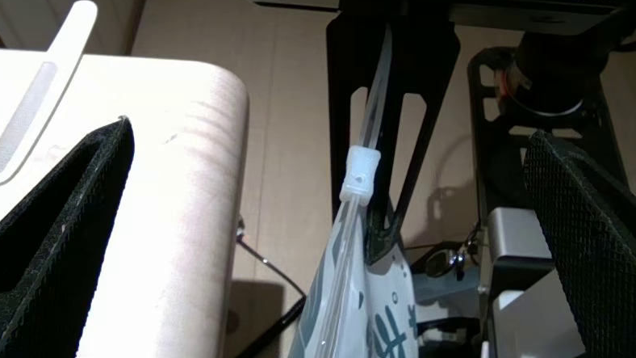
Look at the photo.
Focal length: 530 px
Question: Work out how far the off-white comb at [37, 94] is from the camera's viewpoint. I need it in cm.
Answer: 35.7

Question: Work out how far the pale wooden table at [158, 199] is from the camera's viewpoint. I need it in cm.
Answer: 33.0

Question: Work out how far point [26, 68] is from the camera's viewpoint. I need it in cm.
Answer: 36.9

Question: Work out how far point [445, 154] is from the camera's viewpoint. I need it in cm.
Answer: 130.5

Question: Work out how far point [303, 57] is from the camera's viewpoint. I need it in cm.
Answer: 141.1

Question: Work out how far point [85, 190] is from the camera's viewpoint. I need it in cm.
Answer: 9.6

